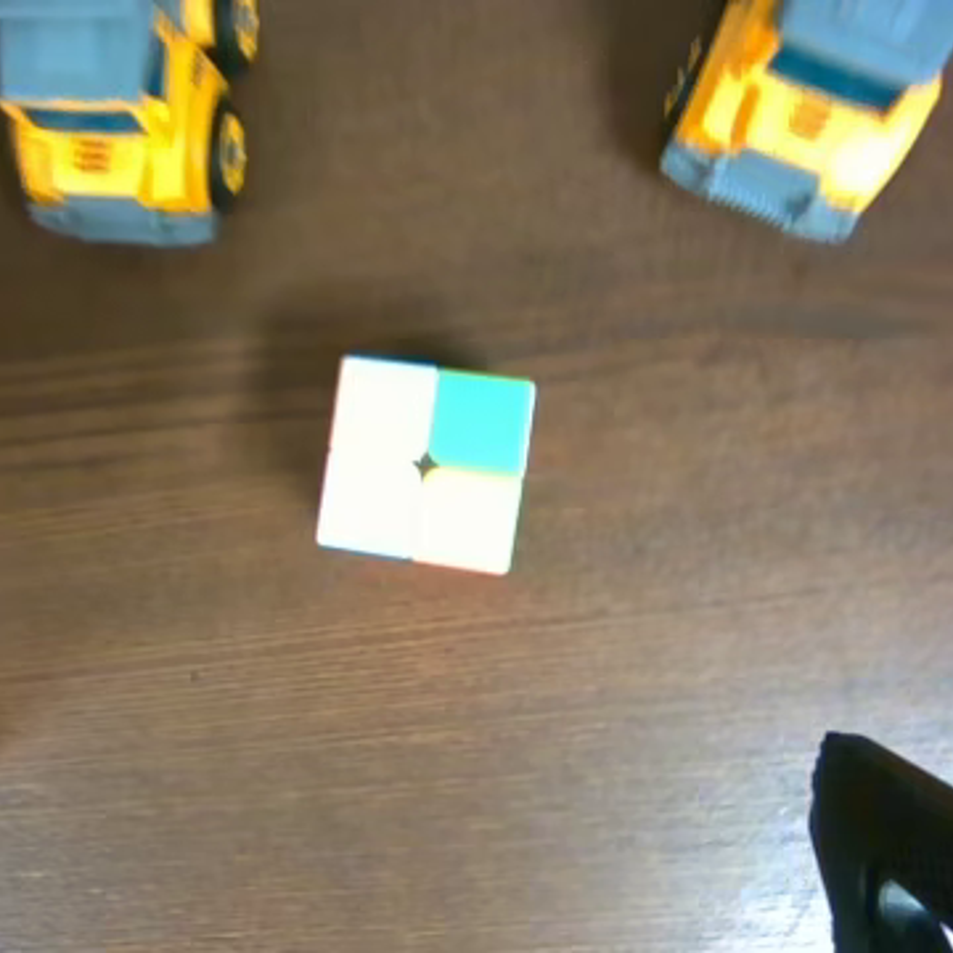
<question>Which way must you shift to be aligned with the truck seen at (115, 67): left or right? Tell me briefly.</question>
<answer>Confirmed: left.</answer>
<question>How far must I push the gripper forward so the fingertips line up with the coloured cube seen at (432, 424) (centimeters)? A rough figure will do. Tell me briefly.</question>
<answer>Still 13 cm.</answer>
<question>The coloured cube seen at (432, 424) - right of the hand or not? Return a boolean.</question>
<answer>true</answer>
<question>Teleop check: in the wrist view, should I jog up or down to line up with the truck seen at (115, 67), and how far (centimeters)? A rough figure will do. Tell me briefly.</question>
<answer>Around 7 cm up, I think.</answer>
<question>From the tips of the fingers, how far forward along the approach axis is the truck seen at (115, 67) (centimeters)? A rough figure will do. Tell me briefly.</question>
<answer>Close to 17 cm.</answer>
